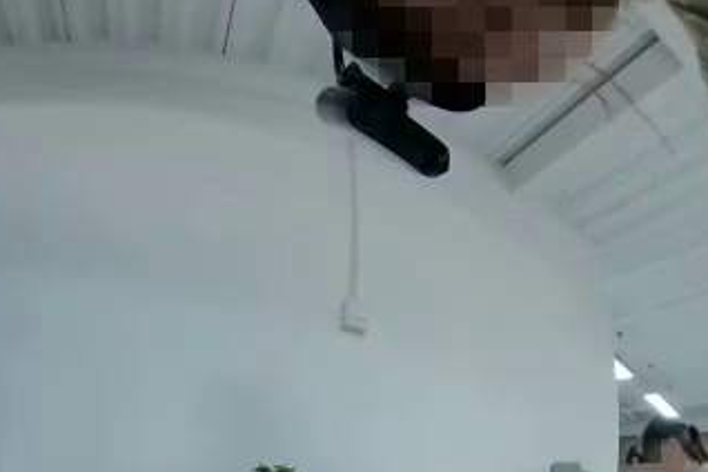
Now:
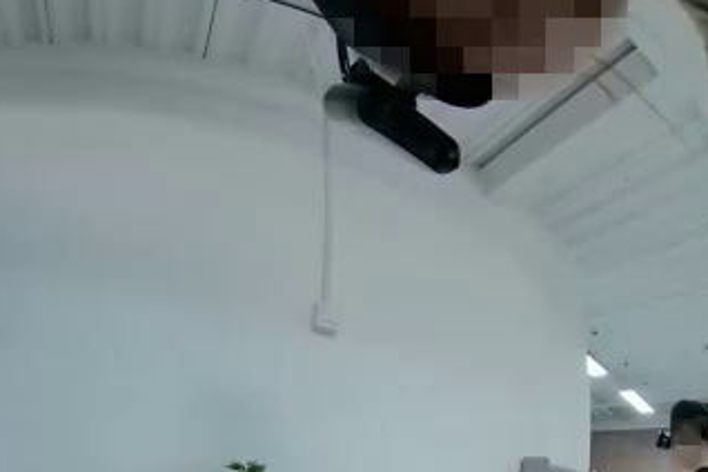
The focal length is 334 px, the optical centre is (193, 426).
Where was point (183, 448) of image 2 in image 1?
[206, 451]
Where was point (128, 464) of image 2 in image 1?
[148, 466]
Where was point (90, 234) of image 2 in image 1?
[110, 231]
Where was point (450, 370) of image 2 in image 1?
[480, 372]
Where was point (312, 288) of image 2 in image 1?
[339, 286]
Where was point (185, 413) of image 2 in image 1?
[208, 414]
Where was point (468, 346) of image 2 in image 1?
[498, 347]
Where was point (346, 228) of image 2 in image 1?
[372, 225]
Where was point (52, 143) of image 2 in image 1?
[71, 141]
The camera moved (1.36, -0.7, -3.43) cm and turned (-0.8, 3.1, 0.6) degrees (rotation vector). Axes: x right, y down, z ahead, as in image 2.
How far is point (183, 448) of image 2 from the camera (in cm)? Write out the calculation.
Same point in image 1: (206, 451)
Lens distortion: small
Corrected for the turn = (206, 451) rotated by (0.8, -3.1, -0.6) degrees = (188, 446)
Shift in x = 188 - 183 = 5 px, too small to triangulate
Depth ~ 92.7 cm
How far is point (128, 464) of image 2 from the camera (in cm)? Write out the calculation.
Same point in image 1: (148, 466)
Lens distortion: small
Corrected for the turn = (148, 466) rotated by (0.8, -3.1, -0.6) degrees = (130, 462)
Shift in x = 130 - 128 = 2 px, too small to triangulate
Depth ~ 90.3 cm
